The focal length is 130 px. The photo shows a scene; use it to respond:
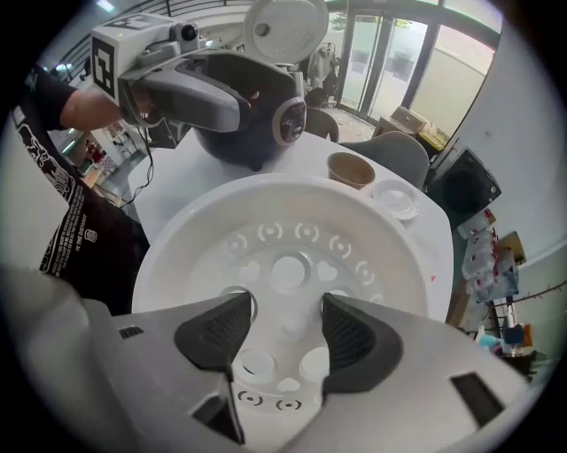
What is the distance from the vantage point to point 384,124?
160.0 cm

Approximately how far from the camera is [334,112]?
268.7cm

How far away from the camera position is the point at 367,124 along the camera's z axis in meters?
2.46

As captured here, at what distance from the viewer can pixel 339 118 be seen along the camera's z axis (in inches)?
99.30
